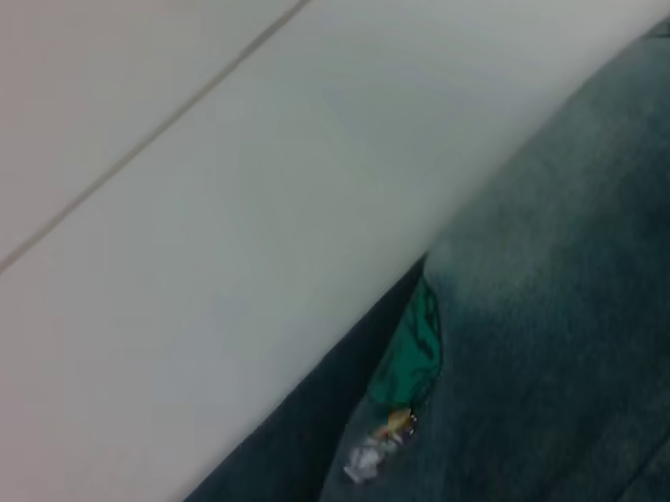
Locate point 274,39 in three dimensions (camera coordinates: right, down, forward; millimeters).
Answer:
(-28, -96, 374)

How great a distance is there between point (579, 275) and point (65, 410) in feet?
0.623

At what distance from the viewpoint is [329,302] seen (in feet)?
0.996

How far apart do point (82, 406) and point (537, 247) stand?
6.88 inches

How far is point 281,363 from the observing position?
0.294 m

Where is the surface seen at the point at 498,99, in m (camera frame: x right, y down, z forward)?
(0.067, -0.062, 0.340)

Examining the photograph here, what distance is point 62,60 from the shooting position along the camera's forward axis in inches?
15.28

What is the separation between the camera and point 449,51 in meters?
0.356

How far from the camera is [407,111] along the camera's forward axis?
1.126ft

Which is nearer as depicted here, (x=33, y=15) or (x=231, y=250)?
(x=231, y=250)

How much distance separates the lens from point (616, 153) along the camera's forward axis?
31.6cm

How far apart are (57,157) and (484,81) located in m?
0.186

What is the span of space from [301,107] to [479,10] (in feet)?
0.298

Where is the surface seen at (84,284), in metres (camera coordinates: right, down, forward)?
(-0.099, 0.013, 0.323)

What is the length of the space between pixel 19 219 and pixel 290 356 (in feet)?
0.448

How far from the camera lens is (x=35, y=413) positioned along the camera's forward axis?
0.976ft

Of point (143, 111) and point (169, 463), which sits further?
point (143, 111)

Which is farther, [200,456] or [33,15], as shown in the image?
[33,15]

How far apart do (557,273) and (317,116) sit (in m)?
0.121

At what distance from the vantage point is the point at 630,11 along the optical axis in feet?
1.158

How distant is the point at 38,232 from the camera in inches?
13.33
